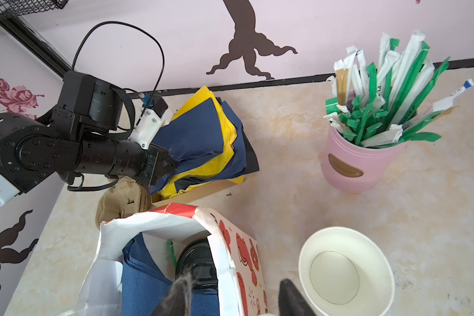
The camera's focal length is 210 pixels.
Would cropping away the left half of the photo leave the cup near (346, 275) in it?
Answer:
yes
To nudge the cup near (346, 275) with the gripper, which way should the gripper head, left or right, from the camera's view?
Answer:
right
